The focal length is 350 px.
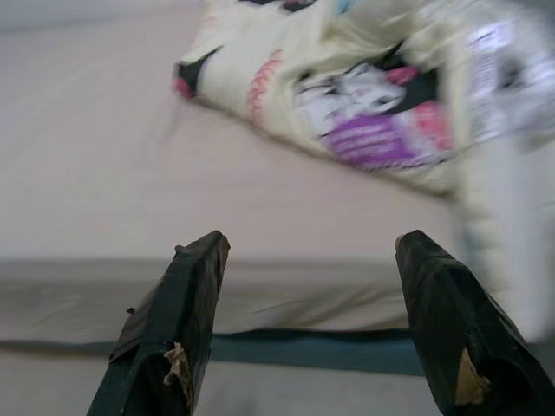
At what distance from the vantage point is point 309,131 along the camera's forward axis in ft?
1.62

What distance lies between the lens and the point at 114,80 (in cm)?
80.6

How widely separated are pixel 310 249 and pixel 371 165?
13.7cm

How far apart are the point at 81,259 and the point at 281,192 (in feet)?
0.96

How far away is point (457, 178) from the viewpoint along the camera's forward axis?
37.9cm

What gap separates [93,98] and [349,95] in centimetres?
58.9

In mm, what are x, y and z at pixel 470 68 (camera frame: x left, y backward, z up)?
(-213, -388, 151)

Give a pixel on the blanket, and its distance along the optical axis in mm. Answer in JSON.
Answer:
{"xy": [511, 217], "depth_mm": 337}

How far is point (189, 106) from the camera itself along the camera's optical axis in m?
0.67

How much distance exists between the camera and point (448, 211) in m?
0.43

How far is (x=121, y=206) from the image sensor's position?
0.52m

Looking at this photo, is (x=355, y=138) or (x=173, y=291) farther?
(x=355, y=138)

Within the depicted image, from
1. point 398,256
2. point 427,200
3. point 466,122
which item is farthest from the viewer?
point 427,200

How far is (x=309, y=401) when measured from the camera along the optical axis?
76.6 centimetres

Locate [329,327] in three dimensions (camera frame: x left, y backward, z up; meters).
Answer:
(-0.073, -0.503, -0.175)

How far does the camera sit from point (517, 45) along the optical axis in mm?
386

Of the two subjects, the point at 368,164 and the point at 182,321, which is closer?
the point at 182,321

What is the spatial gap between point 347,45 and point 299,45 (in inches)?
2.85
